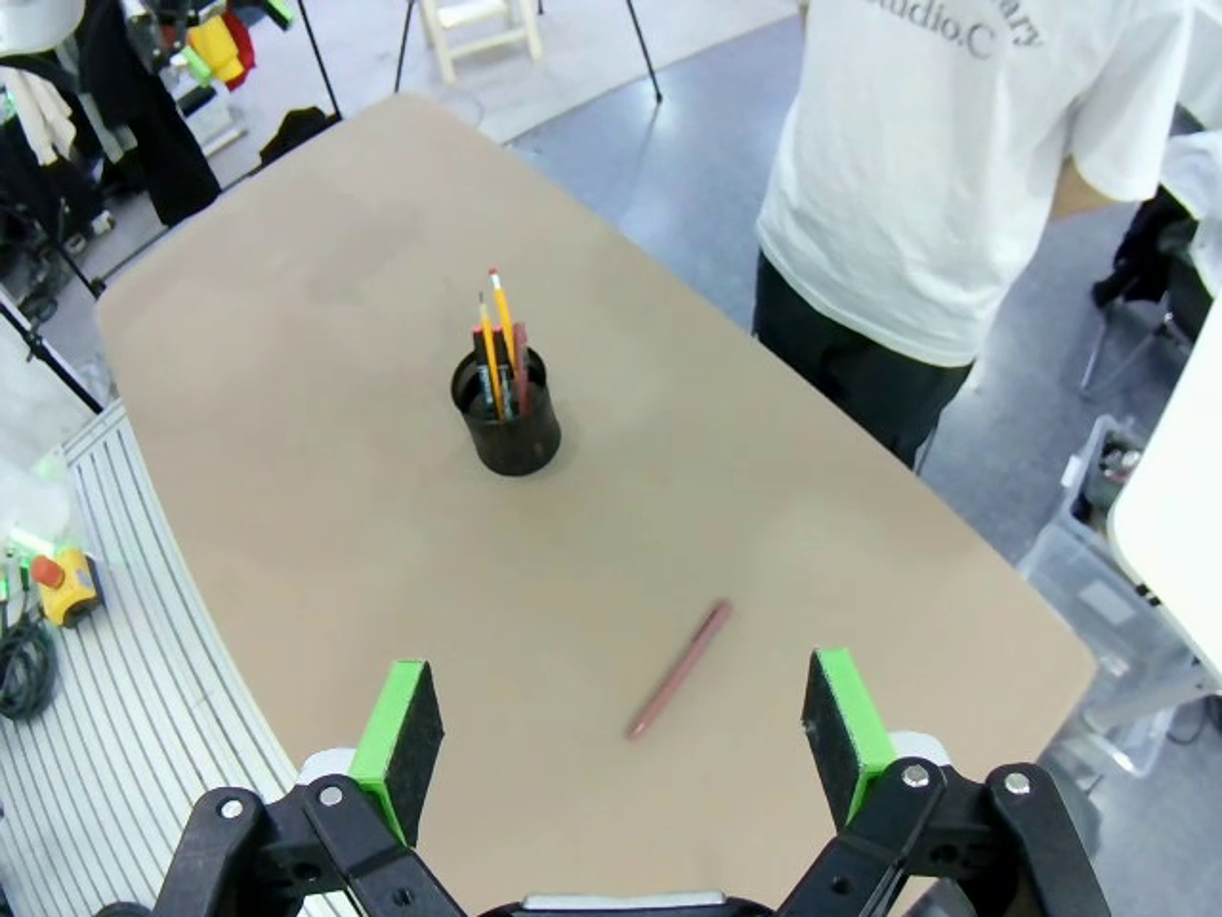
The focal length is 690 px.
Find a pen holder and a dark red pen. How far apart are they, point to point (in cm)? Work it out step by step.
Pen holder: at (510, 425), depth: about 56.2 cm
Dark red pen: at (680, 667), depth: about 54.4 cm
Offset in the image plane: about 24.0 cm
Depth offset = 56.2 - 54.4 = 1.8 cm
Straight-line distance = sqrt(offset in the image plane^2 + depth offset^2) = sqrt(24.0^2 + 1.8^2) = 24.1 cm
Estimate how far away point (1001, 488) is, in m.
1.589
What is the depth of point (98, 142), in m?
1.352
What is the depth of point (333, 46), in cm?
279.1
